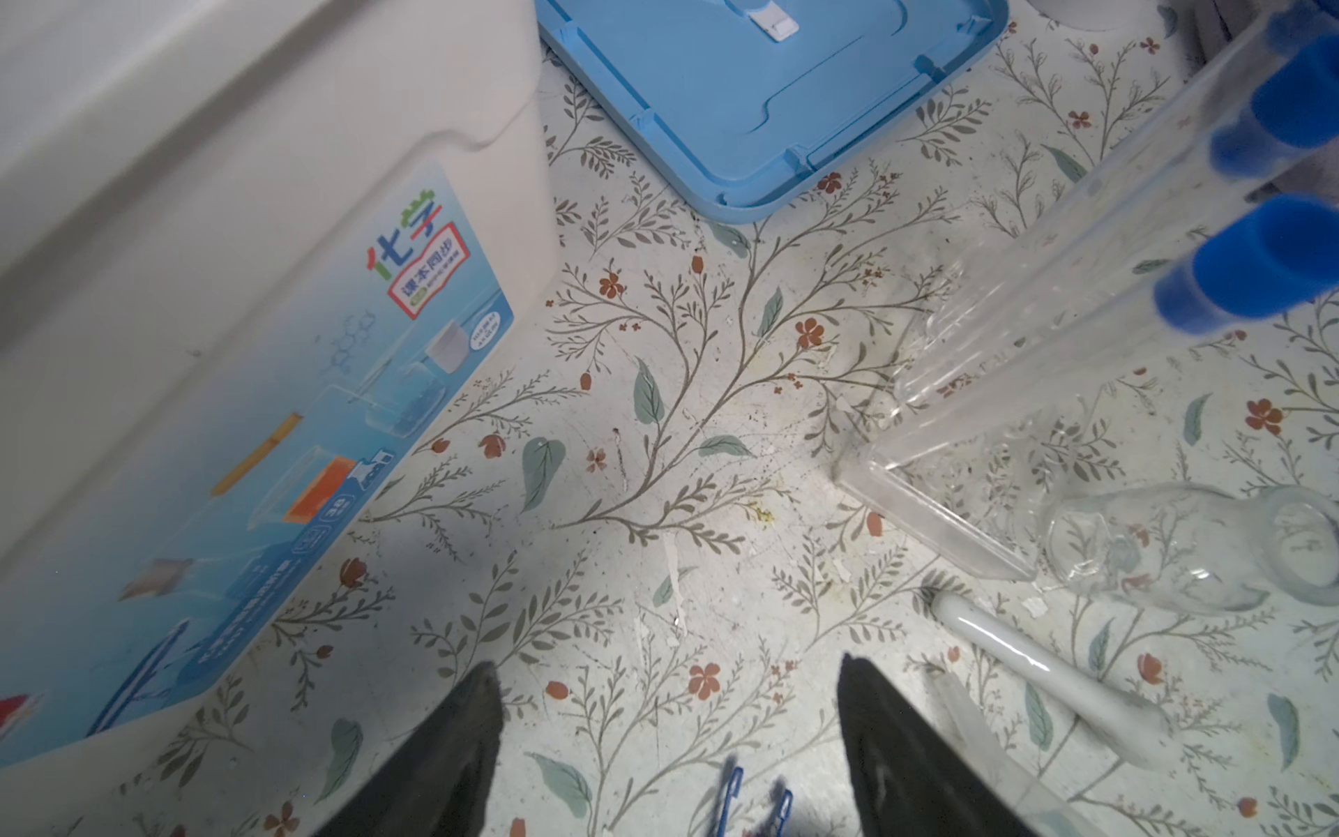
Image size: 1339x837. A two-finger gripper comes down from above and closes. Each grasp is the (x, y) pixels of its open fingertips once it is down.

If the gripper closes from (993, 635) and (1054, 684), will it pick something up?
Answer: No

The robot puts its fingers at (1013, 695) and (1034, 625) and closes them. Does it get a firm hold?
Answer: Yes

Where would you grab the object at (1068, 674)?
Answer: [[1010, 703], [1046, 624]]

